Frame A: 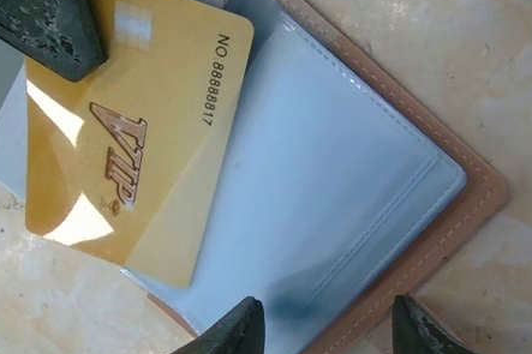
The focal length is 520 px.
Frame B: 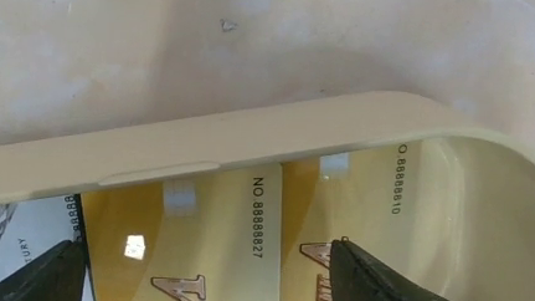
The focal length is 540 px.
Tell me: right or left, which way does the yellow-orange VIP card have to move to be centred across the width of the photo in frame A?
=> right
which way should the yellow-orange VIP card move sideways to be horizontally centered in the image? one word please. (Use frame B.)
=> right
